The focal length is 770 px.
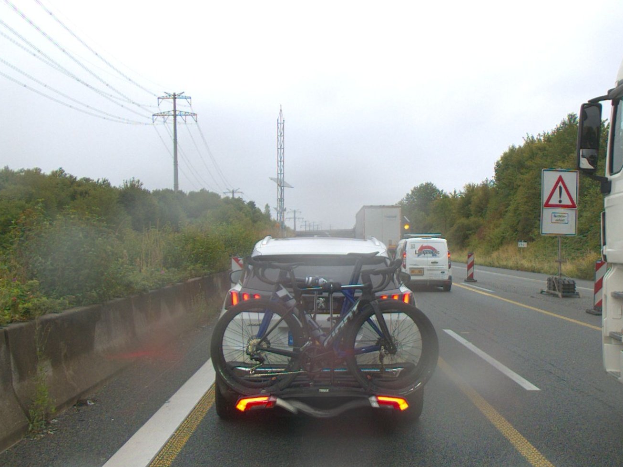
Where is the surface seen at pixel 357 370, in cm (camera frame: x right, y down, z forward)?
(33, 94, 549)

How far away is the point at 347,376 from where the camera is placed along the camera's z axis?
18.1 ft

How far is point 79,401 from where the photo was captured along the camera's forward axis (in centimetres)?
728

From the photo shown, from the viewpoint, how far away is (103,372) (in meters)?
8.29

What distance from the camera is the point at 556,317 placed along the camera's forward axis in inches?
645

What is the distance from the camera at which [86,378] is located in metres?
7.84

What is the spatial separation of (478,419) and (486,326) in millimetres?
8034

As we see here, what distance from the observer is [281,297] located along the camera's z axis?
5.69 m

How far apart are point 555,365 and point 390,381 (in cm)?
466

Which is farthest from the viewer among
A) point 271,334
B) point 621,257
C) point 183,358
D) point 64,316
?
point 183,358

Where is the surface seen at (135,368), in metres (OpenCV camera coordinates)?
(-2.15, 1.57, 9.49)

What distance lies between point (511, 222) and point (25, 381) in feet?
239

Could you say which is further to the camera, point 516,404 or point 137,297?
point 137,297

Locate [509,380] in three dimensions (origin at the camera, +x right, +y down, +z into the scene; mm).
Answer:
(2277, 1608, 8758)

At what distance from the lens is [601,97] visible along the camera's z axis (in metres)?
6.79

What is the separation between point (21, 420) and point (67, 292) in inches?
118

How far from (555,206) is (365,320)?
66.2 feet

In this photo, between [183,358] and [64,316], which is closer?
[64,316]

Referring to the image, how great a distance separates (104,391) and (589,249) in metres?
42.1

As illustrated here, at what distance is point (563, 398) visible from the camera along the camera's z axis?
763cm

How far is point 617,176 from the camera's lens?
685 cm

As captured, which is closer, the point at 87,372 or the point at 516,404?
the point at 516,404

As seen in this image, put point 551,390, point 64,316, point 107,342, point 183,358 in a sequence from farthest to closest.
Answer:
point 183,358 > point 107,342 > point 551,390 > point 64,316
